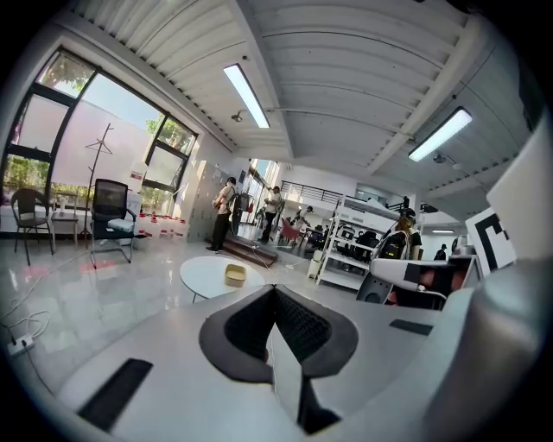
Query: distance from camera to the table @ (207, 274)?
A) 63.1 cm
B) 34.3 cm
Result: A) 63.1 cm
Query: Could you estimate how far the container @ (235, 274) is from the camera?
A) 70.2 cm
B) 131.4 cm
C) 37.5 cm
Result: A) 70.2 cm
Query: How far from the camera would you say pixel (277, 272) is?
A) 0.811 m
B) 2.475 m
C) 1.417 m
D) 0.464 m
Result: B) 2.475 m
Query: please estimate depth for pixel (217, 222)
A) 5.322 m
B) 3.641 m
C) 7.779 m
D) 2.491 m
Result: D) 2.491 m
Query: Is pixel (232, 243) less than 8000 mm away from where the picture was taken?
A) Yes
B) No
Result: A) Yes
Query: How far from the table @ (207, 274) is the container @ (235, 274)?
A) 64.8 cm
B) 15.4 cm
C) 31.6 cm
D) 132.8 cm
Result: B) 15.4 cm
